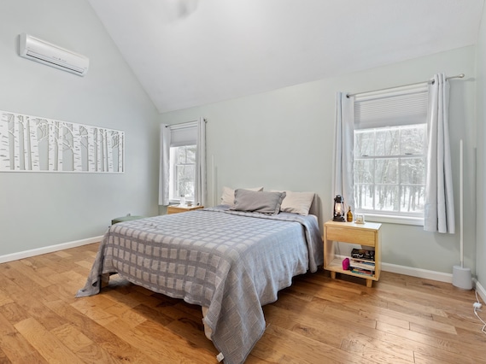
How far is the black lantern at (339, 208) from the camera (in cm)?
293.2
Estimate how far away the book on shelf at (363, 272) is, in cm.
259.8
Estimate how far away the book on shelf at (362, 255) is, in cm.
274.0
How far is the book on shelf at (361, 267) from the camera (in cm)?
263.1
